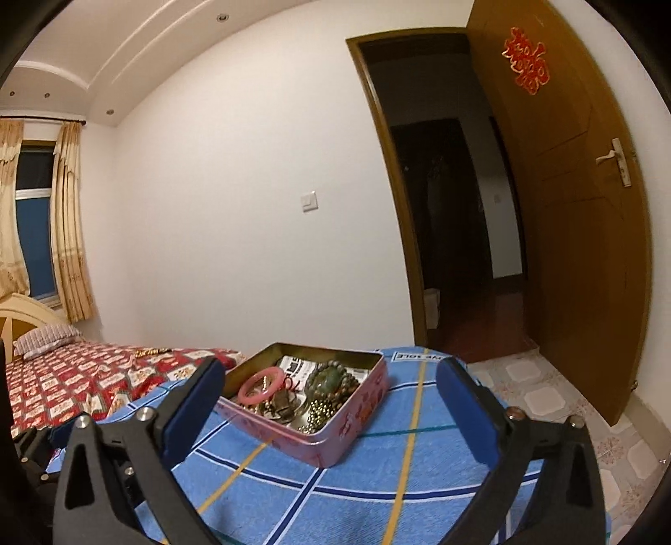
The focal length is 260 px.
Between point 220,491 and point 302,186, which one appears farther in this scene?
point 302,186

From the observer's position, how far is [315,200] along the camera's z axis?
4.361 ft

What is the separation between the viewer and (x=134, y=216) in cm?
170.1

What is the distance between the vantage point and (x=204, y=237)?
1548 mm

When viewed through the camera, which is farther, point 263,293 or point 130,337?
point 130,337

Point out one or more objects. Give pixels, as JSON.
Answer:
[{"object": "pink bangle", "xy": [263, 384]}]

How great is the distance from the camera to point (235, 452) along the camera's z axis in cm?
23.1

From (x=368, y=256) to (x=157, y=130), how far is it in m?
2.008

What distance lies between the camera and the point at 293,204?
4.476 feet

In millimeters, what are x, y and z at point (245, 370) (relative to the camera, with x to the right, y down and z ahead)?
(-126, 130, 366)

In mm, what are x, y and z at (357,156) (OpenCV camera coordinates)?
(158, -683, 1226)

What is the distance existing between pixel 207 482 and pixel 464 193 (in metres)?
3.101

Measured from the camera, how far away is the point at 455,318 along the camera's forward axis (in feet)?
6.750

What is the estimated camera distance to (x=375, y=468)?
0.601ft

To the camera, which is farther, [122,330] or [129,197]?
[122,330]

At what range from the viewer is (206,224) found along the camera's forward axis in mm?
1527

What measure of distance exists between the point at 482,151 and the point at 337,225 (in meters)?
2.377

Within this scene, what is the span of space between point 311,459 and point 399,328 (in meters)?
1.233
